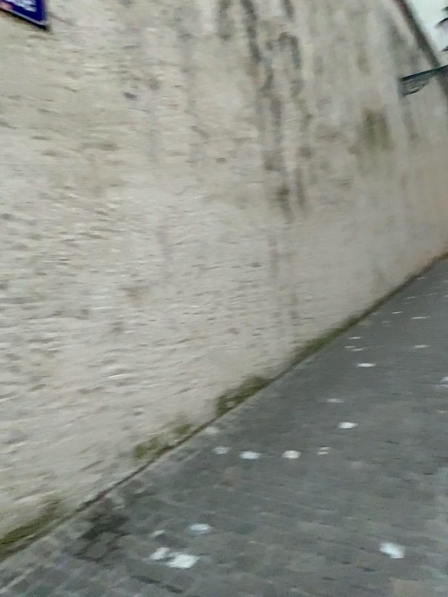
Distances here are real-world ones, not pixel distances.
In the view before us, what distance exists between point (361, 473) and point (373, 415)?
2.64 feet

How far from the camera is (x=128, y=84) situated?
300 centimetres

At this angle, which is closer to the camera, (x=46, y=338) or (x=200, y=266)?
(x=46, y=338)

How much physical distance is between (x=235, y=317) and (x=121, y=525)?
1.76 meters

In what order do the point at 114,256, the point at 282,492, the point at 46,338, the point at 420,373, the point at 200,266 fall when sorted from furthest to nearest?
the point at 420,373 → the point at 200,266 → the point at 114,256 → the point at 282,492 → the point at 46,338

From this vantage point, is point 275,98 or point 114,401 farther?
point 275,98

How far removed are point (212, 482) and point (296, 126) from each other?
11.6 feet

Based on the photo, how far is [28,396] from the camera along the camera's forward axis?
2.27 m

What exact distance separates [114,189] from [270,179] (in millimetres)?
1894

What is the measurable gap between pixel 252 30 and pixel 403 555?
160 inches

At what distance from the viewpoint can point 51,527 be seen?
231cm

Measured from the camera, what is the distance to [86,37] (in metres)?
2.75

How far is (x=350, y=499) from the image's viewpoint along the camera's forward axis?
245cm

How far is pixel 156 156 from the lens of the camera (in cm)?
317

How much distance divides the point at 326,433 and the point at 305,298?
5.98 feet

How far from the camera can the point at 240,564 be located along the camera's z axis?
6.70 ft

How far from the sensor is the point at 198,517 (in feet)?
7.82

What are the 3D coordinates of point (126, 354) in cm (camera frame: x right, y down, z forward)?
(-55, 35, 280)

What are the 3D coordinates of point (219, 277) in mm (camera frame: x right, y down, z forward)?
(-27, -106, 3625)

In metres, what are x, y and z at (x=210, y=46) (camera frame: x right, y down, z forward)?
(-0.10, -1.86, 3.76)

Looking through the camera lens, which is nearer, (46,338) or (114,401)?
(46,338)

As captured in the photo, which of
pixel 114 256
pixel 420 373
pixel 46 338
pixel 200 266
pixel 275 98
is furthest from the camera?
pixel 275 98

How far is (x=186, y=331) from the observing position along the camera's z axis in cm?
327
